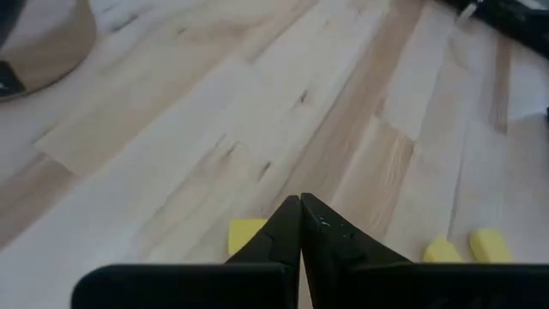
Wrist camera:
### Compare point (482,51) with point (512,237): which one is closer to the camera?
point (512,237)

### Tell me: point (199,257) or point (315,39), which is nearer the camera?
point (199,257)

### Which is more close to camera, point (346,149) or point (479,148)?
point (346,149)

